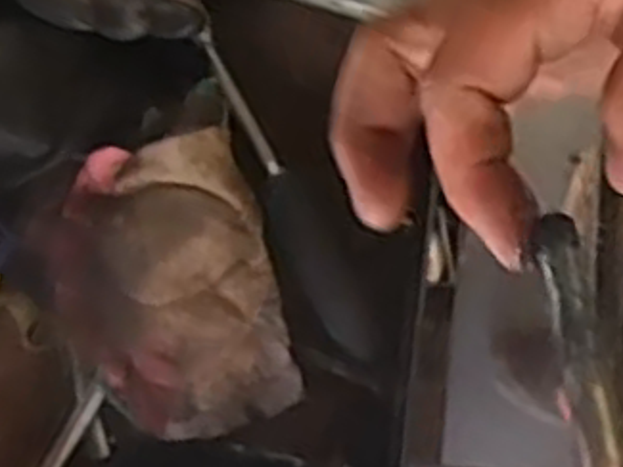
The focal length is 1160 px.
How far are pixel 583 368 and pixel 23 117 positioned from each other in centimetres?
38.7

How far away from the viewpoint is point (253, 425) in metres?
0.570

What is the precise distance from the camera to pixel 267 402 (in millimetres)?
571

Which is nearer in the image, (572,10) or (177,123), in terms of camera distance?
(572,10)

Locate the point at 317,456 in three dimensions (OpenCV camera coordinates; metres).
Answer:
(0.003, 0.105, 0.560)

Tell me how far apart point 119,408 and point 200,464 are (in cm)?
4.7

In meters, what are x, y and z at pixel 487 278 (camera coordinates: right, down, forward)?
(0.199, 0.051, 1.309)

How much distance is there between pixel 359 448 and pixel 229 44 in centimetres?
23.1

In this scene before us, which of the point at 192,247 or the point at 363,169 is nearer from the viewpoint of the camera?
the point at 363,169

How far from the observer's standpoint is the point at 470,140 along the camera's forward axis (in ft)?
0.853

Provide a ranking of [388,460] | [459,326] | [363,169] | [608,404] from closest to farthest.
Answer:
1. [608,404]
2. [363,169]
3. [388,460]
4. [459,326]

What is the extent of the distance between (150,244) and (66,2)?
0.425ft

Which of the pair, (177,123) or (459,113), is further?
(177,123)

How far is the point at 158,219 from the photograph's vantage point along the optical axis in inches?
22.33

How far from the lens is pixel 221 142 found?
56.3cm

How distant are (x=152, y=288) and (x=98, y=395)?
0.058 meters

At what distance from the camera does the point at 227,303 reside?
566mm

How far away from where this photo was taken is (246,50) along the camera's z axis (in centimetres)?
64.1

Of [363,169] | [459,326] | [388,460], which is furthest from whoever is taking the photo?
[459,326]

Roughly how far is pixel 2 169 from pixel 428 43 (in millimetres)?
336

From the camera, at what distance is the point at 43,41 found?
58.4 centimetres

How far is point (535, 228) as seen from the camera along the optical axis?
0.858 feet

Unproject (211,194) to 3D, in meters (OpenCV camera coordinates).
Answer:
(-0.048, -0.019, 0.562)
